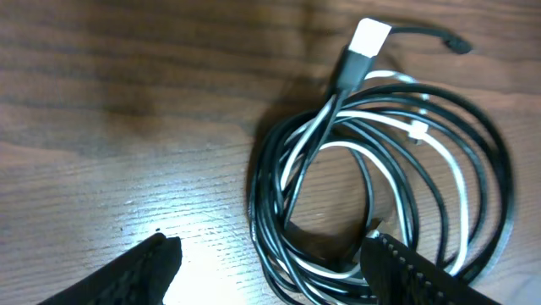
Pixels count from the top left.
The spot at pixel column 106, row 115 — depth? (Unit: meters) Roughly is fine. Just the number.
0.13

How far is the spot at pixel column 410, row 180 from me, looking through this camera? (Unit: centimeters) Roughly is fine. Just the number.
21

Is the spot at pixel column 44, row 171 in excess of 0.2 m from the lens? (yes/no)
No

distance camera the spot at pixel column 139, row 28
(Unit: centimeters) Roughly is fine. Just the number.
13

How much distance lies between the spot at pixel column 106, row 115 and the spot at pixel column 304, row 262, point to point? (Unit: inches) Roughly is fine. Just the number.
5

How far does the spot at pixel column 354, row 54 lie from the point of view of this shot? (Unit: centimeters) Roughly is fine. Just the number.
12

